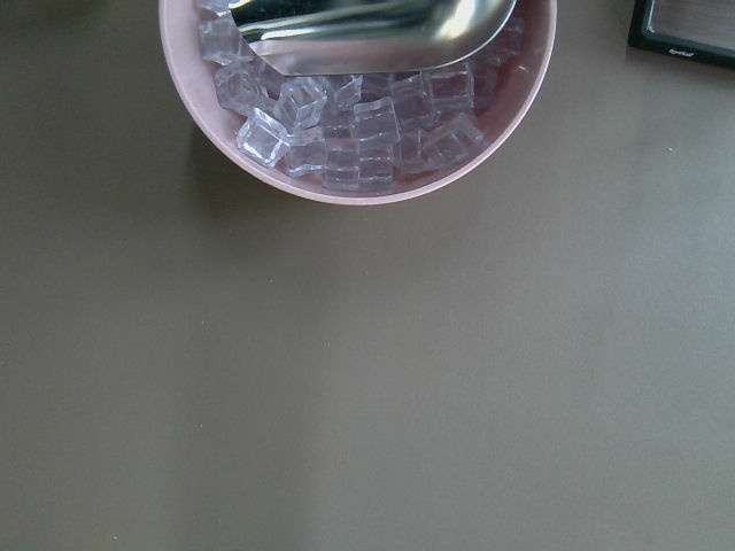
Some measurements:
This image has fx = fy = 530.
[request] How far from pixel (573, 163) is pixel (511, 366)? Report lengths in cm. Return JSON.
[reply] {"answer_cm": 14.3}
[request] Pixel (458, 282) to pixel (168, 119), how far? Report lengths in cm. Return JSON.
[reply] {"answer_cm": 22.4}
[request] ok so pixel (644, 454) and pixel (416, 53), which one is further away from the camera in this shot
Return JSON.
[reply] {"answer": "pixel (644, 454)"}
